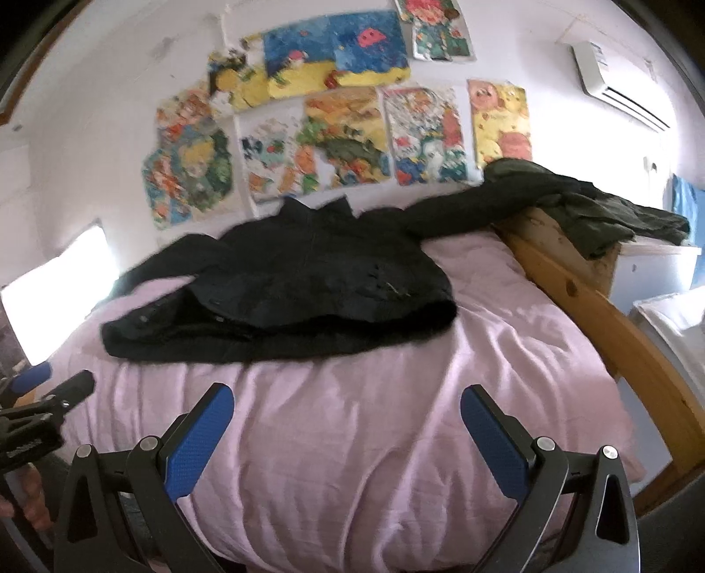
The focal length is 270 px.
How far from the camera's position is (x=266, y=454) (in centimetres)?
18.7

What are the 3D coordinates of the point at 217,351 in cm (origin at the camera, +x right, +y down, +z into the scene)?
(-14.6, 5.1, 27.4)

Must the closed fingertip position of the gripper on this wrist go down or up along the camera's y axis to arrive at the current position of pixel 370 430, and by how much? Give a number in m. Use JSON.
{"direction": "down", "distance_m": 0.057}

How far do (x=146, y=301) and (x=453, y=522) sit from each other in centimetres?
60.8

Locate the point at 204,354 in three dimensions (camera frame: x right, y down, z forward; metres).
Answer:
(-0.164, 0.055, 0.272)

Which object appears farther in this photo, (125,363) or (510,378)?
(125,363)

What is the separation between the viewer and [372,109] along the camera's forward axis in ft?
2.45

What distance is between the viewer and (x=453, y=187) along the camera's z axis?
2.845ft

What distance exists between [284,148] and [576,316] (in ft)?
3.20

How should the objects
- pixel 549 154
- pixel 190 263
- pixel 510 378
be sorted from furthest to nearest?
1. pixel 549 154
2. pixel 190 263
3. pixel 510 378

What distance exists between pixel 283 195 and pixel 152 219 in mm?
691

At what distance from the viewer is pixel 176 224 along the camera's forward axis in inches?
39.00

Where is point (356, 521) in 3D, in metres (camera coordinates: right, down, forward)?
(0.006, 0.154, 0.147)

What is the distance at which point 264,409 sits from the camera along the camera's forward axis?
0.22 meters

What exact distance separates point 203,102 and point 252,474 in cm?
118.6

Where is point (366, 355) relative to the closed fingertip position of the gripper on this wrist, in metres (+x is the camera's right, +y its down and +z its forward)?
(0.016, 0.010, 0.119)

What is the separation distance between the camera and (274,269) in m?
0.57

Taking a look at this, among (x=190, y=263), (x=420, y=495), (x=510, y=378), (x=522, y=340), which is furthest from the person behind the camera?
(x=190, y=263)

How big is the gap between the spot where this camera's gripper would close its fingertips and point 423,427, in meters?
0.09

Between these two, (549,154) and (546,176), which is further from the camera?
(549,154)

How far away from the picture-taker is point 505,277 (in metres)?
0.37

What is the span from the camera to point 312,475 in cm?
17.1

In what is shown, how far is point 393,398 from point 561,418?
13.7 cm

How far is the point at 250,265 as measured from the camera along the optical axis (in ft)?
1.96

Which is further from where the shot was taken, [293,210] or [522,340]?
[293,210]

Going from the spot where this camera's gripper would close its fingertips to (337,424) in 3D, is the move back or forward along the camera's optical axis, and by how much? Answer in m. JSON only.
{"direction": "forward", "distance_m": 0.066}

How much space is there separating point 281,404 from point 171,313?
0.595ft
